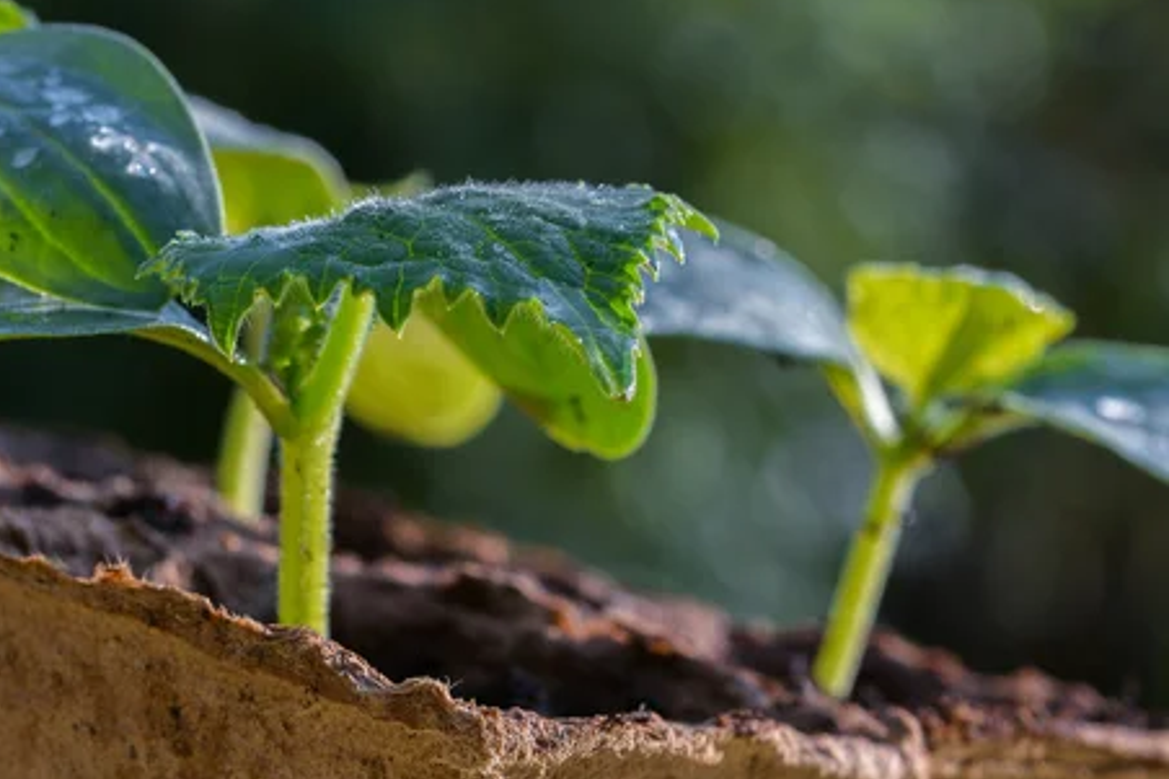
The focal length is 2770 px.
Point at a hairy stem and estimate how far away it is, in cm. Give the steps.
Location: (316, 469)
Opposite edges: (290, 625), (345, 296)
Size in the image = √((345 - 290)² + (625 - 296)²) = 334 px
Physical size ≈ 2.6 cm
Distance = focal length × physical size / size in the image = 2770 × 2.6 / 334 = 21.6 cm
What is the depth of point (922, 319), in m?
0.27
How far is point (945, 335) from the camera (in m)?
0.27
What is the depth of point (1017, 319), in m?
0.27
